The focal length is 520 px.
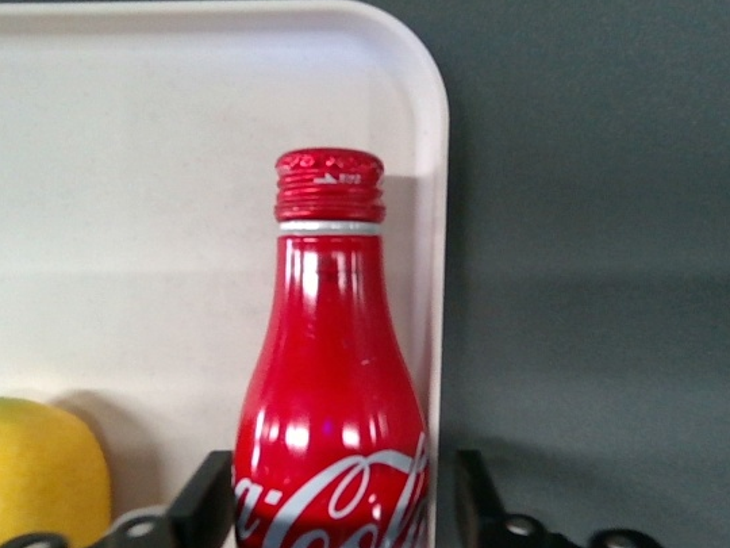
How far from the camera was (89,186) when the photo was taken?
172 mm

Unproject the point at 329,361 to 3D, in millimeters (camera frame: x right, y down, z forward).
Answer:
(-9, 21, 125)

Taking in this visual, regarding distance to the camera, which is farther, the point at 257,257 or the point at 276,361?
the point at 257,257

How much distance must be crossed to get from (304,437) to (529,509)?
8.9 cm

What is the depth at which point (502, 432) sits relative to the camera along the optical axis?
0.17 meters

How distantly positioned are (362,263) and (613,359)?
0.09 m

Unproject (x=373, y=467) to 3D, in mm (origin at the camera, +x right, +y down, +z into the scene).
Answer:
(2, 46, 122)

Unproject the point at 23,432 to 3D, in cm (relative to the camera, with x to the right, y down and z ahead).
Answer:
(-9.6, 4.4, 14.4)

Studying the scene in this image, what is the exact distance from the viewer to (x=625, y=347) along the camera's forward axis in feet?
0.53

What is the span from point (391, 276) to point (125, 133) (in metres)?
0.10

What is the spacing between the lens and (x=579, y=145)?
16.1 centimetres

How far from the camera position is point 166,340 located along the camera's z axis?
17.2 cm

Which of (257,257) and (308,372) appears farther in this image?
(257,257)

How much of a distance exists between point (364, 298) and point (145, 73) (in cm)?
10.8

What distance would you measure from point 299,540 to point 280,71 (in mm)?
135

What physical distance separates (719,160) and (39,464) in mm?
217

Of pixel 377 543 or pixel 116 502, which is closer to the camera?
pixel 377 543

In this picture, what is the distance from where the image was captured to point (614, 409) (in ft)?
0.53

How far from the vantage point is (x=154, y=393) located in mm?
173

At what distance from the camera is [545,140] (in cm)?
16.1

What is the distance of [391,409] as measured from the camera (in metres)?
0.13
